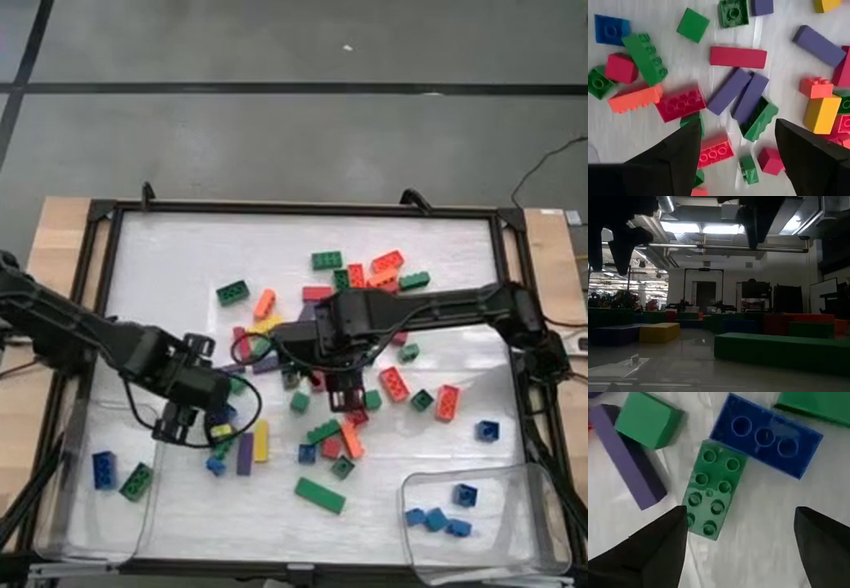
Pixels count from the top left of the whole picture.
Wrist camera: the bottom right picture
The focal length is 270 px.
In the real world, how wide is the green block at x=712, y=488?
About 3.1 cm across.
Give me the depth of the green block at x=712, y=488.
Close to 17.9 cm.
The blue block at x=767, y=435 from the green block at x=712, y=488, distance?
Best guess: 4.9 cm.
